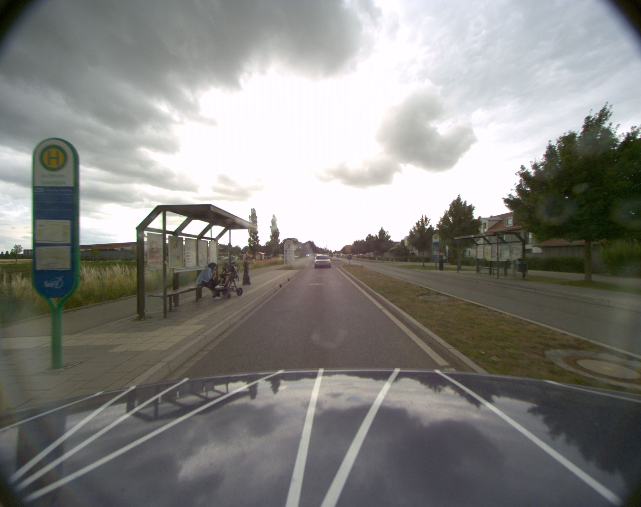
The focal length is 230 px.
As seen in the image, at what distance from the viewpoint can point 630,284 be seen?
1046 centimetres

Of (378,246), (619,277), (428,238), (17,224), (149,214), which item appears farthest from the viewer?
(378,246)

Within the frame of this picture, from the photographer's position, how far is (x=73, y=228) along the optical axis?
9.36 feet

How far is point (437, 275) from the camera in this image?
15691 mm

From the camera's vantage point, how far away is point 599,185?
27.6ft

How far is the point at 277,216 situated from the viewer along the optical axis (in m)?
76.2

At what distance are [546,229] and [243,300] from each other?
12.4 metres

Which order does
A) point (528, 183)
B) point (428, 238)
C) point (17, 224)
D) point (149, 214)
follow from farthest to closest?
point (428, 238) > point (528, 183) > point (149, 214) > point (17, 224)

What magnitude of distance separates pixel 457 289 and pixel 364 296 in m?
4.82

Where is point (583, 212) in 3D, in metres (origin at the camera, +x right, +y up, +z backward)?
(9.47, 1.57, -8.15)

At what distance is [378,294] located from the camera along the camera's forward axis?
8.14 meters

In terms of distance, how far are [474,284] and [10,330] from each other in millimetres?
16542

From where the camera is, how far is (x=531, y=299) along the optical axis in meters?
7.98

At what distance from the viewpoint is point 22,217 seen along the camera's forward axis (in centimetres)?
274

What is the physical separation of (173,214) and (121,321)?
3128 millimetres

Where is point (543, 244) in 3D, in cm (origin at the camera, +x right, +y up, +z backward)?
(1974, 103, -2004)

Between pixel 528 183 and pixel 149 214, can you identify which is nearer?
pixel 149 214

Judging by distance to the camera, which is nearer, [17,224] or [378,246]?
[17,224]

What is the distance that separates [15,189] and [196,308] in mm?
4559

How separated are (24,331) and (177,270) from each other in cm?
323

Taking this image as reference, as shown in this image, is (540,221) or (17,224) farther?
(540,221)

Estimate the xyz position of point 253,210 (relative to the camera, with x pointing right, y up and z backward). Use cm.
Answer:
(-2303, 1521, -7541)

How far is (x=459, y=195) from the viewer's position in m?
20.4
